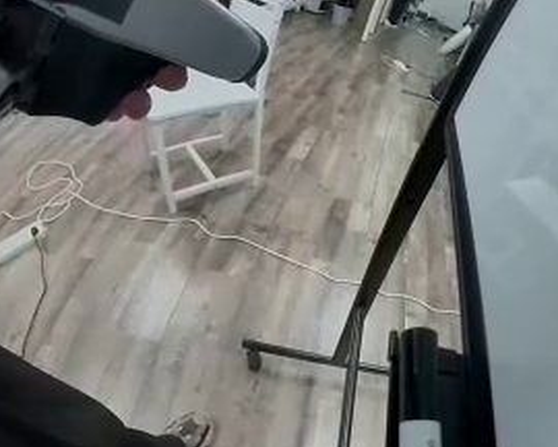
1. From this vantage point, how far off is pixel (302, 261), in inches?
Approx. 50.7 in
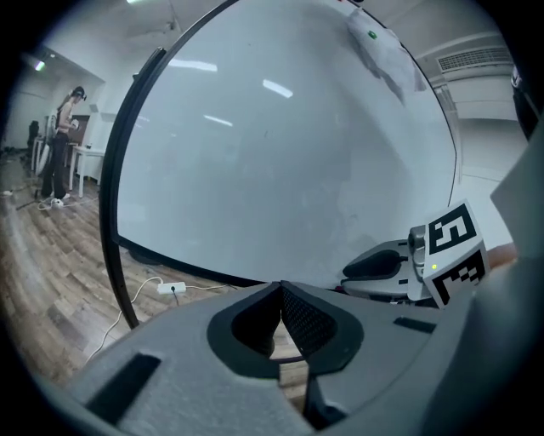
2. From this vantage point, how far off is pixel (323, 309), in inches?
Approx. 2.3 in
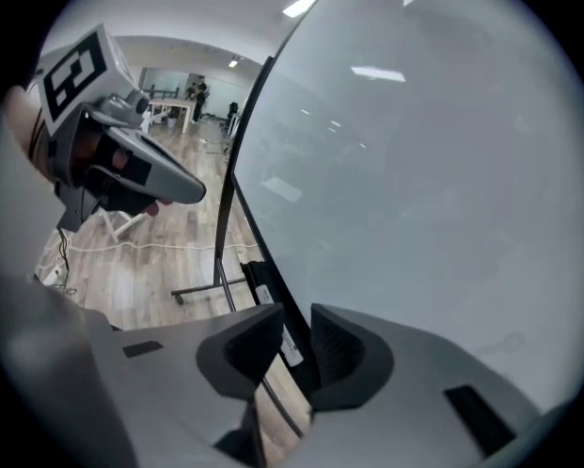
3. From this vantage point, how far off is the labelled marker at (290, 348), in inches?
Approx. 5.8 in
